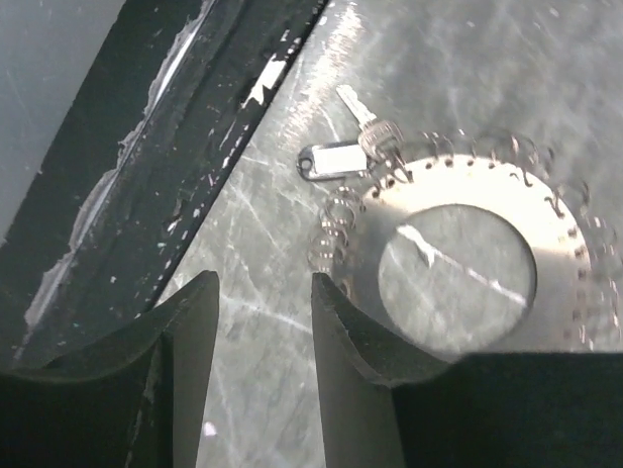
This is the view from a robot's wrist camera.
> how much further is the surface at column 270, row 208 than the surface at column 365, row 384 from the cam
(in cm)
The depth gap between the surface at column 365, row 384 and the farther surface at column 270, row 208 is 21.5 cm.
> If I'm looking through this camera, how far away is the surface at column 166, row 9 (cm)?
Along the camera's viewing axis, the surface at column 166, row 9 is 27.5 cm out.
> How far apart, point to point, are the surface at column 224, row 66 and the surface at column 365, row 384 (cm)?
The real-world distance between the surface at column 224, row 66 and the surface at column 365, row 384 is approximately 25.8 cm.
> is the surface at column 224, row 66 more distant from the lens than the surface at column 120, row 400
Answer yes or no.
Yes.
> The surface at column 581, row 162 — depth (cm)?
In this image, the depth of the surface at column 581, row 162 is roughly 25.5 cm.
